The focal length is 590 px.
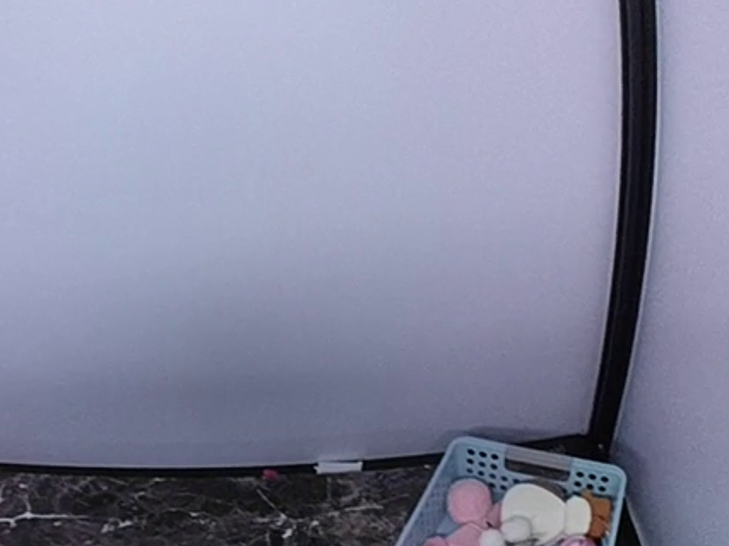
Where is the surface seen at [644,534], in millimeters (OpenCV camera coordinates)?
(361, 325, 636)

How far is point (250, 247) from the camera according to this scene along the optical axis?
2.080 feet

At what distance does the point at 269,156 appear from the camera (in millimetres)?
586

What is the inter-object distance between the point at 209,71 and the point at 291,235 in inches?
7.70

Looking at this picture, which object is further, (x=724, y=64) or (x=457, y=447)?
(x=457, y=447)

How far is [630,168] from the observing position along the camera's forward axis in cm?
58.2

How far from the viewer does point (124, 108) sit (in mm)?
554

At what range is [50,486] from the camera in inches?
29.07

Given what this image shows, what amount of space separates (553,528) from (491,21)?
1.737 ft

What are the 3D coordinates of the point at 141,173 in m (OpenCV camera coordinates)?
(-0.238, -0.107, 0.589)

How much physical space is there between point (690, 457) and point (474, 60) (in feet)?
1.51

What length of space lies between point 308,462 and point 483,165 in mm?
470

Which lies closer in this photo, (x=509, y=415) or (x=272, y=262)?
(x=272, y=262)

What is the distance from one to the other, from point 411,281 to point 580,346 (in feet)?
0.81

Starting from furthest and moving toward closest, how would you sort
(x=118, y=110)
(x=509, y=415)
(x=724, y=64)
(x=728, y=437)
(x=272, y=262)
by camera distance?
1. (x=509, y=415)
2. (x=272, y=262)
3. (x=118, y=110)
4. (x=728, y=437)
5. (x=724, y=64)

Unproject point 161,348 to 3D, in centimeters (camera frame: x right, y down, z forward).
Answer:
(-25.1, 9.5, 69.5)

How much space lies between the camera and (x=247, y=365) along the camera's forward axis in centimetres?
71.0

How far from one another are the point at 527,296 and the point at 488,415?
183 millimetres

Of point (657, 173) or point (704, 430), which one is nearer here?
point (704, 430)

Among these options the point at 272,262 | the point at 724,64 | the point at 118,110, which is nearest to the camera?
the point at 724,64

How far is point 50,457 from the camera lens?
2.600 ft

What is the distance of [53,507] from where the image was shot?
70.0 centimetres

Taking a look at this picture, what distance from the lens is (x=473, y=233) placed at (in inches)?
25.02
